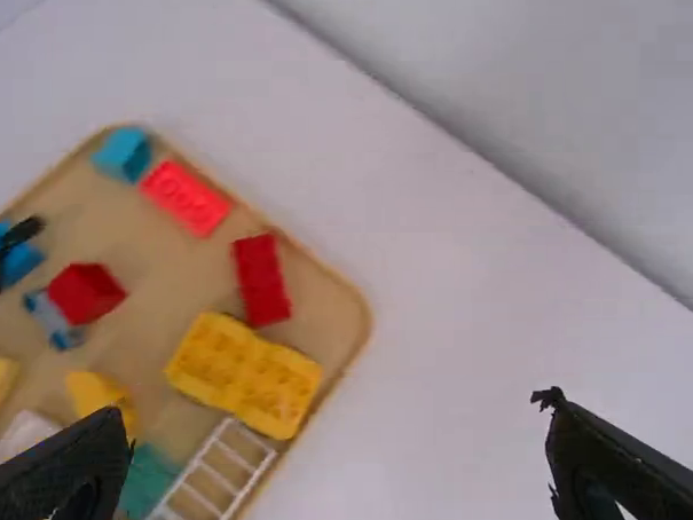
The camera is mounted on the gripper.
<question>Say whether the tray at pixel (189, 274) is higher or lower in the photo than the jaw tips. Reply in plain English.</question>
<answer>In the photo, the tray at pixel (189, 274) appears higher than the jaw tips.</answer>
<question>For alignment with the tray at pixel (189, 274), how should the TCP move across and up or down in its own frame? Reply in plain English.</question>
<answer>Shift 0.110 meters left and 0.079 meters down.</answer>
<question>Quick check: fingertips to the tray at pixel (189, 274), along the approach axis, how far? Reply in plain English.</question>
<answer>0.226 meters forward.</answer>
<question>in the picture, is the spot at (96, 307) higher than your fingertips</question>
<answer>Yes.</answer>
